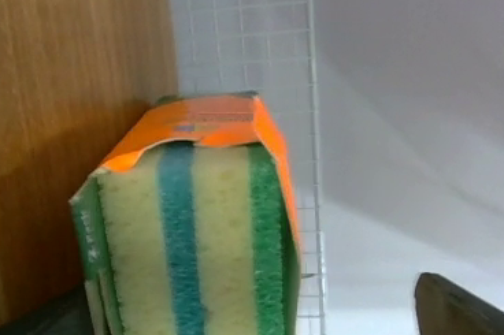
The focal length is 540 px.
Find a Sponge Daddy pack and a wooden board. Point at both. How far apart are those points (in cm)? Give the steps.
Sponge Daddy pack: pixel (185, 215), depth ≈ 12.3 cm
Wooden board: pixel (11, 7), depth ≈ 13.1 cm
Difference across the image ≈ 6.8 cm
Depth difference = 13.1 − 12.3 = 0.8 cm
Straight-line distance = √(difference across the image² + depth difference²) = √(6.8² + 0.8²) = 6.8 cm
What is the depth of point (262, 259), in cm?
12.6
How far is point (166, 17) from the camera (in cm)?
25.5
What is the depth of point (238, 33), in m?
0.310
